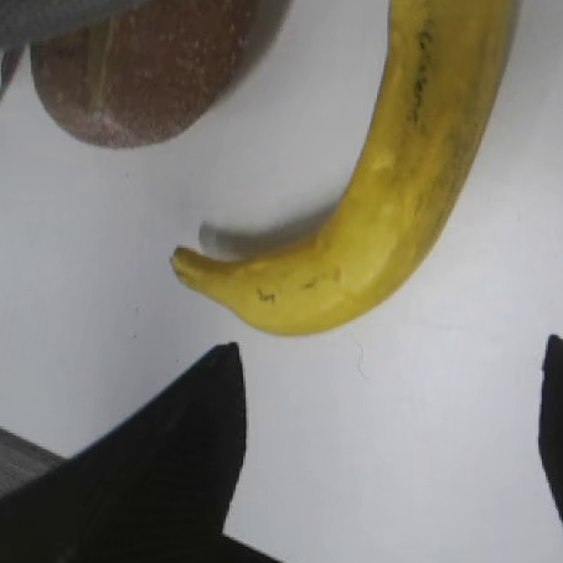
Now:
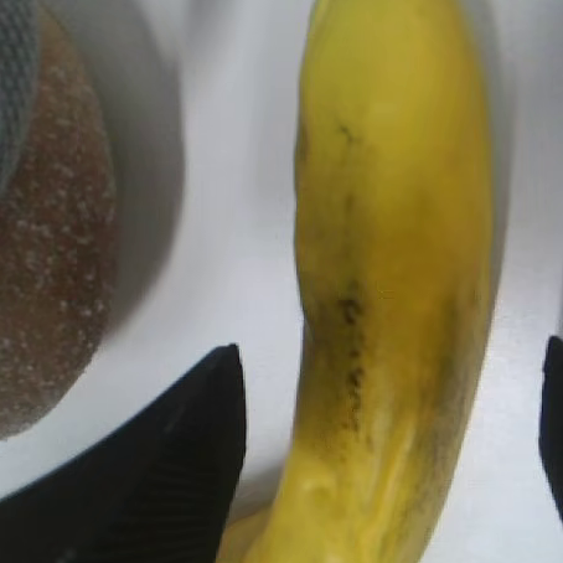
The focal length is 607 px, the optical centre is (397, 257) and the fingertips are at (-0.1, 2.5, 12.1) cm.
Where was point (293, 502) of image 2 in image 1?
[364, 179]
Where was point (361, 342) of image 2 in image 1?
[428, 60]
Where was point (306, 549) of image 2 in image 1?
[368, 209]
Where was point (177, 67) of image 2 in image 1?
out of view
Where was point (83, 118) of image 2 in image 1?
out of view
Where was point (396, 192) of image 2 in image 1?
out of view
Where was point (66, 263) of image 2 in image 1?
out of view
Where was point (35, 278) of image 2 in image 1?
[223, 0]
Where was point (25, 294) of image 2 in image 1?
[216, 10]
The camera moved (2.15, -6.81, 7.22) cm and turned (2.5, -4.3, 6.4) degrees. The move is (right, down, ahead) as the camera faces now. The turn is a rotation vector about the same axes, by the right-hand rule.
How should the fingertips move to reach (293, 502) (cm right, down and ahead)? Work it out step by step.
In image 1: (364, 179)
Lens distortion: small
Corrected for the turn = (364, 179) rotated by (-2.5, 4.3, -6.4) degrees = (403, 207)
Disparity in y = 207 - 502 = -295 px
Pixels from centre = 207 - 257 = -50 px
Depth = (focal length · move down - pixels from centre · move ahead) / disparity = (607 · (-6.81) - (-50) · 7.22) / (-295) = (-4133.67 - (-361)) / (-295) = -3772.67 / (-295) = 12.8 cm
Right of the camera = (x - centre x) · depth / focal length = (293 - 397) · 12.8 / 607 = -2.2 cm
Down from the camera = (y - centre y) · depth / focal length = (502 - 257) · 12.8 / 607 = 5.2 cm
From the fingertips = (right, down, depth) - fingertips = (-2.2, 5.2, 12.8) - (-0.1, 2.5, 12.1) = (-2.1, 2.7, 0.7) cm
Would the fingertips close on that exact spot? no
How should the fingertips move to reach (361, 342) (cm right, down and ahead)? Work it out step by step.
In image 1: (428, 60)
Lens distortion: small
Corrected for the turn = (428, 60) rotated by (-2.5, 4.3, -6.4) degrees = (453, 83)
Disparity in y = 83 - 342 = -259 px
Pixels from centre = 83 - 257 = -174 px
Depth = (focal length · move down - pixels from centre · move ahead) / disparity = (607 · (-6.81) - (-174) · 7.22) / (-259) = (-4133.67 - (-1256.28)) / (-259) = -2877.39 / (-259) = 11.1 cm
Right of the camera = (x - centre x) · depth / focal length = (361 - 397) · 11.1 / 607 = -0.7 cm
Down from the camera = (y - centre y) · depth / focal length = (342 - 257) · 11.1 / 607 = 1.6 cm
From the fingertips = (right, down, depth) - fingertips = (-0.7, 1.6, 11.1) - (-0.1, 2.5, 12.1) = (-0.6, -0.9, -1.0) cm
Would the fingertips close on that exact spot? maybe
